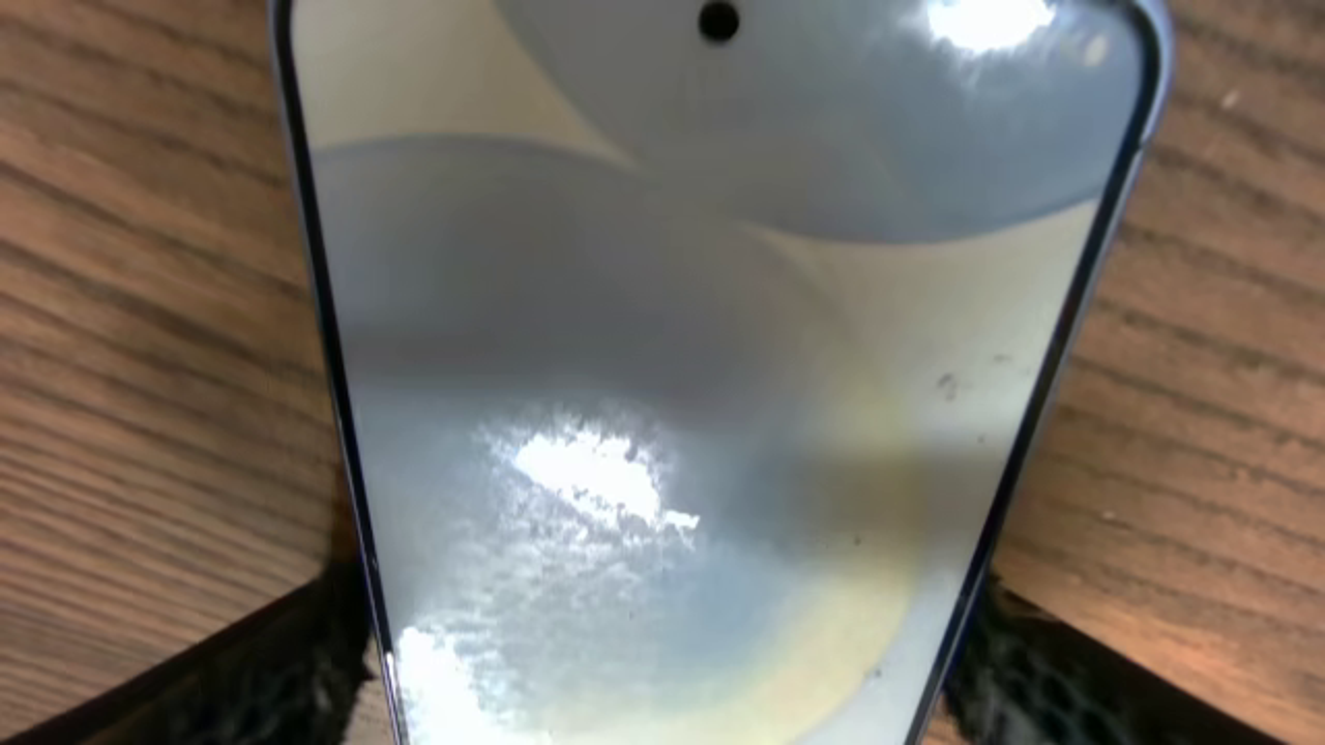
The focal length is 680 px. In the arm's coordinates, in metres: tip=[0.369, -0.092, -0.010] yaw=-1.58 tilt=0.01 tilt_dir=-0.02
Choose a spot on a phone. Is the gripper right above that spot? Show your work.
Phone: pixel (711, 226)
Going straight down, the gripper lands at: (657, 611)
Error right in the image ≈ 0.005 m
Error up in the image ≈ 0.058 m
Image right, in the arm's axes = (cos(yaw), sin(yaw)) = (cos(-1.58), sin(-1.58)) = (-0.009, -1.000)
Image up, in the arm's axes = (-sin(yaw), cos(yaw)) = (1.000, -0.009)
Move = error right × image right + error up × image up = 0.005 × (-0.009, -1.000) + 0.058 × (1.000, -0.009) = (0.058, -0.006) m
Goal = tip + move = (0.369, -0.092) + (0.058, -0.006) = (0.427, -0.098) m
Length of the move = √(0.058² + (-0.006)²) = 0.058 m
Lined up (within 0.02 m)? 0.058 ≥ 0.02, so no
